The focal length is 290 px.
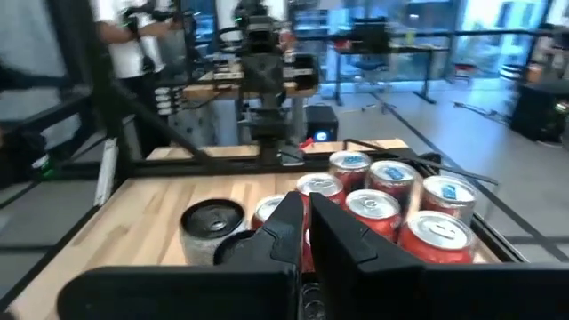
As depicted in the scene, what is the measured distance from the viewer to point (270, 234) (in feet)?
0.233

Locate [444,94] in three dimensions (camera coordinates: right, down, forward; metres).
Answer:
(2.670, -1.058, 4.717)

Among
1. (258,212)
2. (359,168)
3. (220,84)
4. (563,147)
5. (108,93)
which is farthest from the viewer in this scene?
(563,147)

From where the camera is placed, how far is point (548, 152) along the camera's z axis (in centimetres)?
271.7

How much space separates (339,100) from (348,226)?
14.933 feet

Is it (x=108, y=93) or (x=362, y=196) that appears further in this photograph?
(x=108, y=93)

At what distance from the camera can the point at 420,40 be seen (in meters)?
4.475

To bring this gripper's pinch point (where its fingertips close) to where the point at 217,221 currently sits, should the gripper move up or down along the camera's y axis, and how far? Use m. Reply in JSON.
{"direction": "down", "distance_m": 0.033}

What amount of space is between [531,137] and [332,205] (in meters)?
4.070

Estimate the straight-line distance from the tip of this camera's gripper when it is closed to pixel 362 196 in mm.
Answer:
228

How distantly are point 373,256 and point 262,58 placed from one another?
0.479 meters

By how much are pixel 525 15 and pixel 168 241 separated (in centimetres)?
578.8

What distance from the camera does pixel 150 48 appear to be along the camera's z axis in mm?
2008

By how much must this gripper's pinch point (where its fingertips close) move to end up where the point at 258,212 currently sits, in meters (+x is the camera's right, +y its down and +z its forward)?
(-0.035, 0.037, 0.191)

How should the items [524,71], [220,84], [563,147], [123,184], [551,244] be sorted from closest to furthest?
[220,84] < [123,184] < [551,244] < [563,147] < [524,71]

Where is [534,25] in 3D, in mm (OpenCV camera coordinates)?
(3726, -1967, 4212)

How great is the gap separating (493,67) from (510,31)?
52.9cm

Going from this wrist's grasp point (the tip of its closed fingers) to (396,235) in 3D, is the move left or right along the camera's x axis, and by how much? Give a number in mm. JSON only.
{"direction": "right", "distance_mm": 106}

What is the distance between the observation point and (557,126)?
2954 mm

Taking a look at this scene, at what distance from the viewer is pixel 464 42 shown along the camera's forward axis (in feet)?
14.672

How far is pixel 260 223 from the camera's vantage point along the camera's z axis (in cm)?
28.9

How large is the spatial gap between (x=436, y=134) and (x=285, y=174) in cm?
303.9

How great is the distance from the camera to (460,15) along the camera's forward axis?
432.5 cm

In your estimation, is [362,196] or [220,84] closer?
[362,196]

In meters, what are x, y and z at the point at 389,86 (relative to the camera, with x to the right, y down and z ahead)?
(1.780, -1.192, 4.747)

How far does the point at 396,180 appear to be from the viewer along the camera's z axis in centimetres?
33.1
